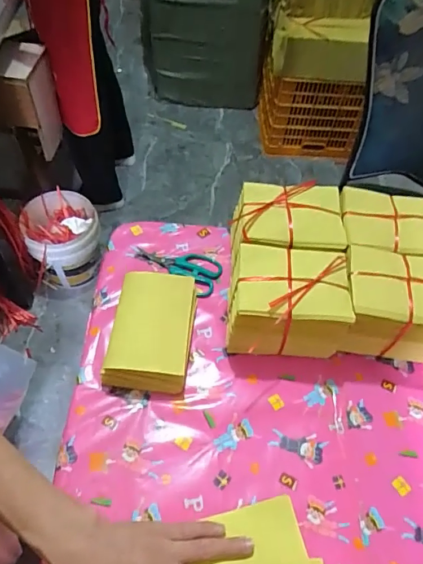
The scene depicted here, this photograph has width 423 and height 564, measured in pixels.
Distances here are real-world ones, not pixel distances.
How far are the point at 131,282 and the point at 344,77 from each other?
4.408ft

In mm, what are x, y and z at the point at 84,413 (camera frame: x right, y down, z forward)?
(-180, 186, 616)

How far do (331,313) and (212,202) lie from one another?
135.9 centimetres

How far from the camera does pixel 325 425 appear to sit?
2.056 feet

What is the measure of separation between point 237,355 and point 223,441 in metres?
0.131

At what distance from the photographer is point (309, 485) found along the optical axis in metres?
0.581

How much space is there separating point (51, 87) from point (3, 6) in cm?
26.7

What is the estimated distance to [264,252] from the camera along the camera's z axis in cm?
63.6

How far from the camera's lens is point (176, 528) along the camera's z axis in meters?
0.405

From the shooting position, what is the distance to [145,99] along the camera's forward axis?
6.735ft

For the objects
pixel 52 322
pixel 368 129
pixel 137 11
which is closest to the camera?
pixel 368 129

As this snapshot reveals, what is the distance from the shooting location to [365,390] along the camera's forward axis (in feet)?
2.156

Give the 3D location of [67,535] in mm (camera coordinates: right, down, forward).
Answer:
(-118, 209, 356)

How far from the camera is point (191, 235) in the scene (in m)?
0.805

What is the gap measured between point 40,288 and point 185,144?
0.946 meters

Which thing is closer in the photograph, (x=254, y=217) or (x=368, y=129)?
(x=254, y=217)

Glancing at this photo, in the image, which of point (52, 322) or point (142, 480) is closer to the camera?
point (142, 480)

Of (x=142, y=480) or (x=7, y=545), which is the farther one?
(x=142, y=480)

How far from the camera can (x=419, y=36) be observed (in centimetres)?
98.0

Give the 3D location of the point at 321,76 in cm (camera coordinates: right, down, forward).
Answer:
(40.8, -75.8, 160.1)

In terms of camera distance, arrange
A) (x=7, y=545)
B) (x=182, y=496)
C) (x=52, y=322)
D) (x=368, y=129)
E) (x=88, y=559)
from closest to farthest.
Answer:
(x=88, y=559) < (x=7, y=545) < (x=182, y=496) < (x=368, y=129) < (x=52, y=322)

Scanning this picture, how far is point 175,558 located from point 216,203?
159.9 centimetres

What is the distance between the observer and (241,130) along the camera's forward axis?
6.597 feet
